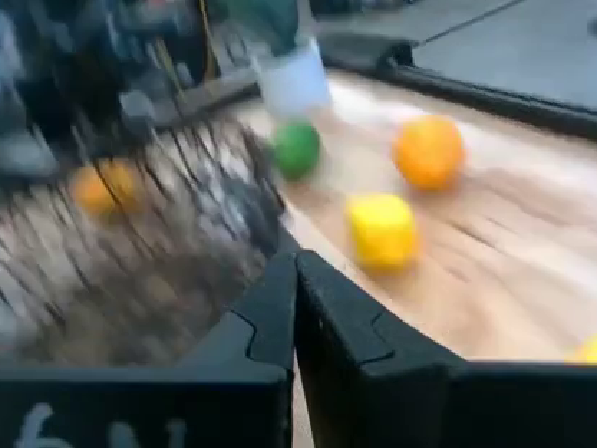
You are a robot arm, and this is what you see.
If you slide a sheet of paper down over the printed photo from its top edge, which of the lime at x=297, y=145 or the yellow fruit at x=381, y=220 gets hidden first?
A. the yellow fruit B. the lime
B
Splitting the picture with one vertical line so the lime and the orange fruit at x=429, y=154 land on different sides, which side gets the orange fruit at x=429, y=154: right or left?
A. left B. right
B
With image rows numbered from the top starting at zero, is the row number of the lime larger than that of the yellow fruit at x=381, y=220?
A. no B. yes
A
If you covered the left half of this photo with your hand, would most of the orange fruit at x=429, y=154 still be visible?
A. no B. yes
B
